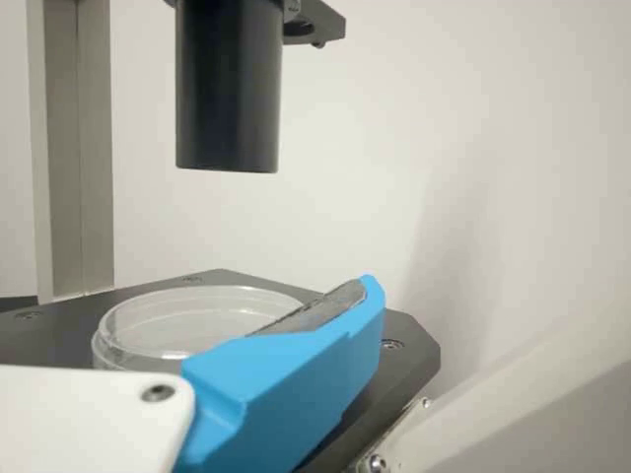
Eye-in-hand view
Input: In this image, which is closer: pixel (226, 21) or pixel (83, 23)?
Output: pixel (226, 21)
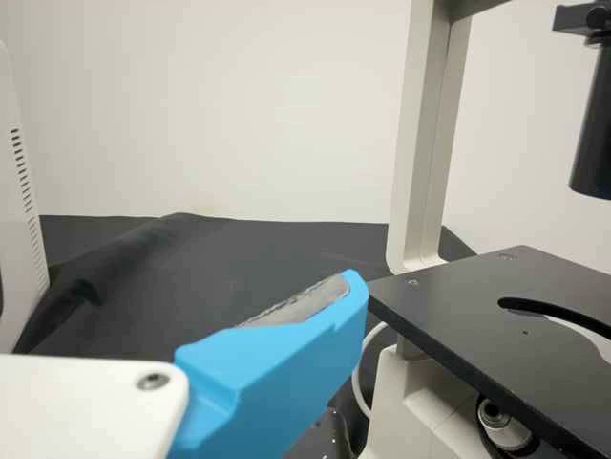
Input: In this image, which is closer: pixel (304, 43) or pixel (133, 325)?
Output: pixel (133, 325)
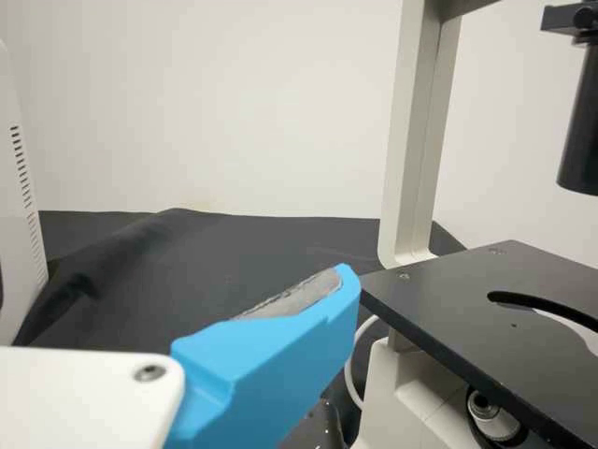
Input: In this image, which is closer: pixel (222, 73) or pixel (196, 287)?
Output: pixel (196, 287)
